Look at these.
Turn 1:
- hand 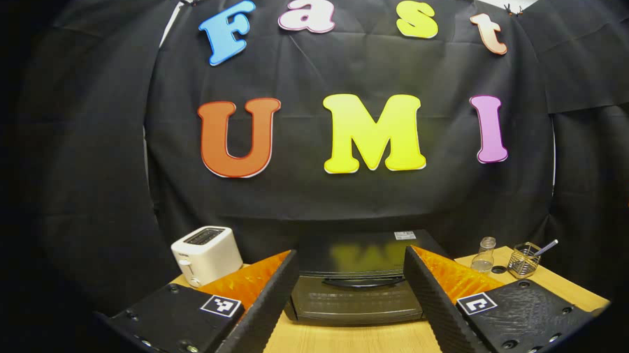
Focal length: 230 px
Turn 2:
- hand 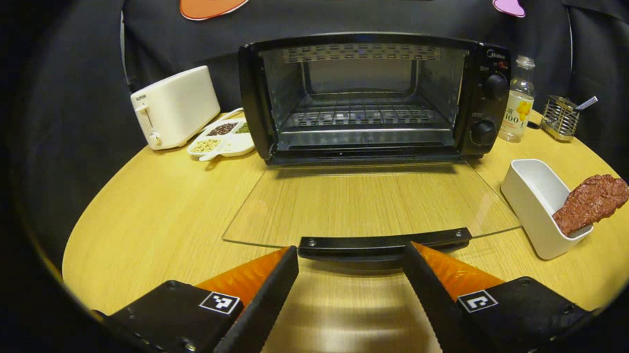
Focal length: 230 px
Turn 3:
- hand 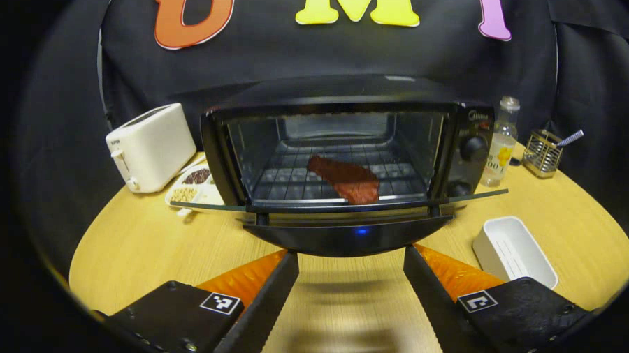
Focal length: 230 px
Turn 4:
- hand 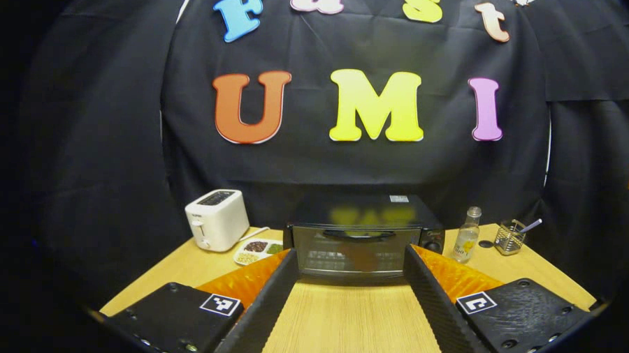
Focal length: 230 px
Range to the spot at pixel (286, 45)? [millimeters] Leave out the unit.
671
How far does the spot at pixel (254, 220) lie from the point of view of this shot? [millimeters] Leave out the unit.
784
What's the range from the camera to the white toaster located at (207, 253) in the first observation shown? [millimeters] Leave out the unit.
487
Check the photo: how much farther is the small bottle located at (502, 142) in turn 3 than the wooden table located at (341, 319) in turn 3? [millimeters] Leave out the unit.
76
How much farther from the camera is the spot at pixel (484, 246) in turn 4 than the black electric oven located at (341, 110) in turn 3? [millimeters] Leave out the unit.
302
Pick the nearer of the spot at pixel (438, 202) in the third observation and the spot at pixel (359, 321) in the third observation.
spot at pixel (359, 321) in the third observation
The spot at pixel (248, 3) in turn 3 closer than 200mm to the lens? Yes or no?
no
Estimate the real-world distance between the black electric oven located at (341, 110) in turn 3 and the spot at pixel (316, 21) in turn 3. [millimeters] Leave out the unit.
409
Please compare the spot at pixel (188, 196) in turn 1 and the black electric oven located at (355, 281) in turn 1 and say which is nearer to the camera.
black electric oven located at (355, 281) in turn 1
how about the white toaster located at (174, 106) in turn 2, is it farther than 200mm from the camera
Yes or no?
yes
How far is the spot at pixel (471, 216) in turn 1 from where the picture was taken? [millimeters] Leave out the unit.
614
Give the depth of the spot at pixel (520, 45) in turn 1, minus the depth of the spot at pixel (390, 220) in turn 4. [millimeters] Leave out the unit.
64
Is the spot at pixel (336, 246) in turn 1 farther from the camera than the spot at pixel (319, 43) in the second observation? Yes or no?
yes
